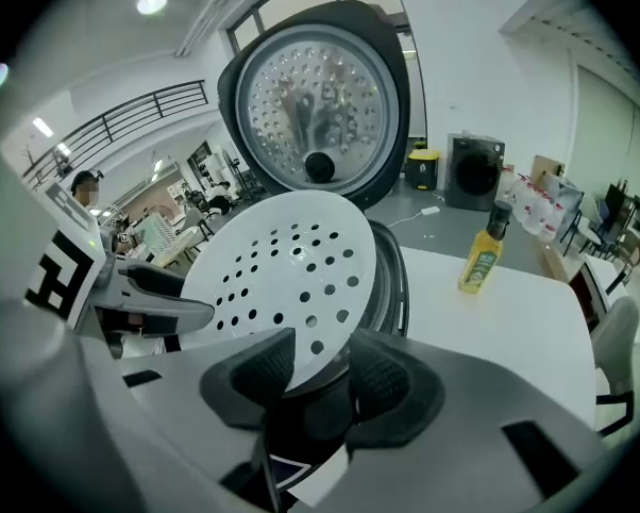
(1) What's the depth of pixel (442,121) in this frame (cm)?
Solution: 143.4 centimeters.
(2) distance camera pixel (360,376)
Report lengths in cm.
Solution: 8.6 centimeters.
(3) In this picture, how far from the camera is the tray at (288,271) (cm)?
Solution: 18.1 centimeters.
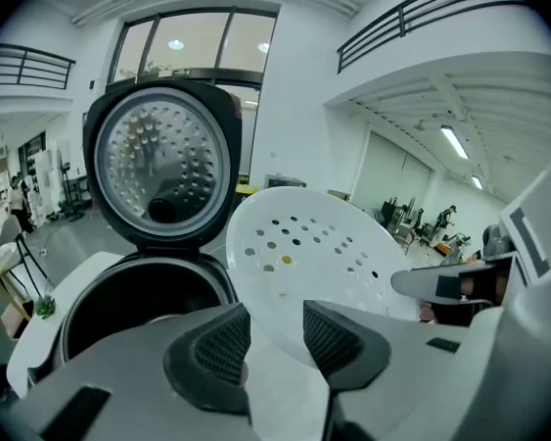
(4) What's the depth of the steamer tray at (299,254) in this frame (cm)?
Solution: 14.9 centimeters.
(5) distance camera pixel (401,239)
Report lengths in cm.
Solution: 293.4 centimeters.
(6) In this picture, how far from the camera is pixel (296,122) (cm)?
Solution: 243.8 centimeters.
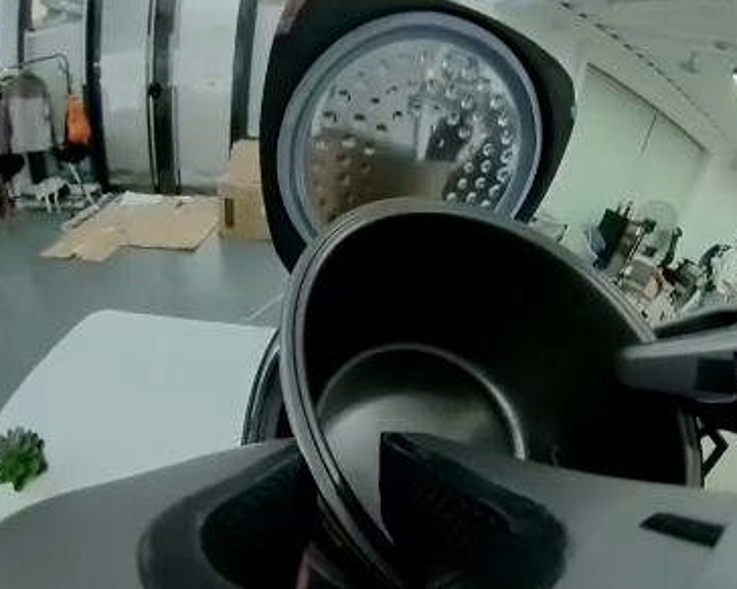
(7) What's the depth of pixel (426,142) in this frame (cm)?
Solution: 23.1 centimeters.
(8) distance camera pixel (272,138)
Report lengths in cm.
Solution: 18.9 centimeters.
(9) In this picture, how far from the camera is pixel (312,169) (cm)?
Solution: 22.2 centimeters.
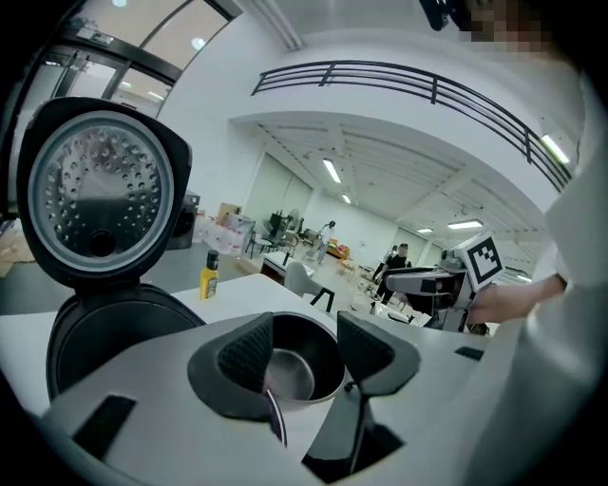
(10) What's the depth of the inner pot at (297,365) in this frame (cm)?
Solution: 34.8 centimeters.
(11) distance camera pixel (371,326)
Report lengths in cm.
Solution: 7.7 centimeters.
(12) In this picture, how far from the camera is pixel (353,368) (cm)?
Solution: 8.0 centimeters.
